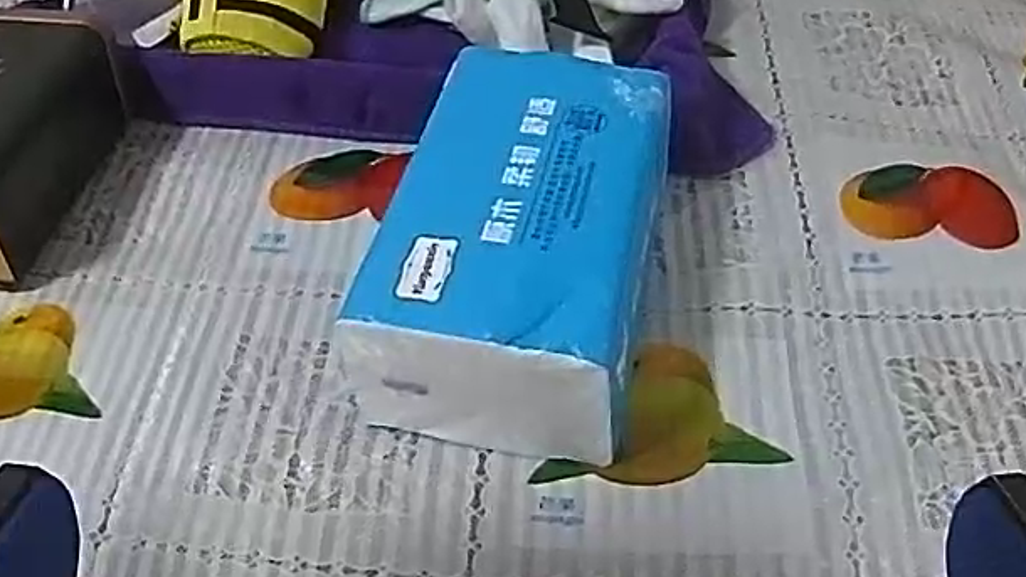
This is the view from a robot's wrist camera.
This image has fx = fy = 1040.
With the blue tissue pack as the reference, is the purple cloth at <375, 79> down or up on screen?
up
Would you say the blue tissue pack is wider than 6 in? Answer yes or no.
no
